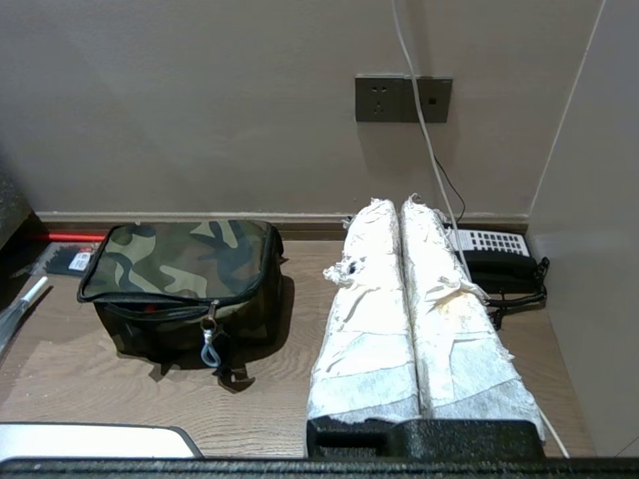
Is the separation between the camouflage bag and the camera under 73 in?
Yes
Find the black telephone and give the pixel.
(498,257)
